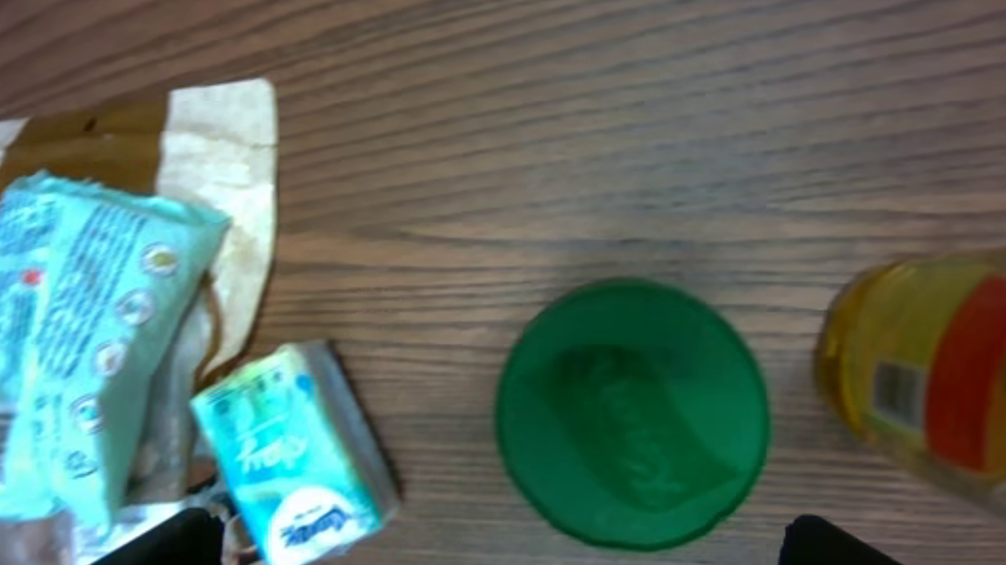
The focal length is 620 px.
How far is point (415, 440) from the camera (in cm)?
24.3
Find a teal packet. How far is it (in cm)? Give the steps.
Location: (280, 415)
Endpoints: (253, 363), (341, 548)
Apparent size = √((341 − 253)² + (548 − 363)²) = 205 px
Actual size ≈ 7.4 cm
Depth = focal length × actual size ÷ apparent size = 620 × 7.4 ÷ 205 = 22.4 cm
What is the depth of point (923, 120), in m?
0.209
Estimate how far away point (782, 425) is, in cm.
22.1
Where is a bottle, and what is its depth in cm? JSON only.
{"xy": [972, 352], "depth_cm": 12.9}
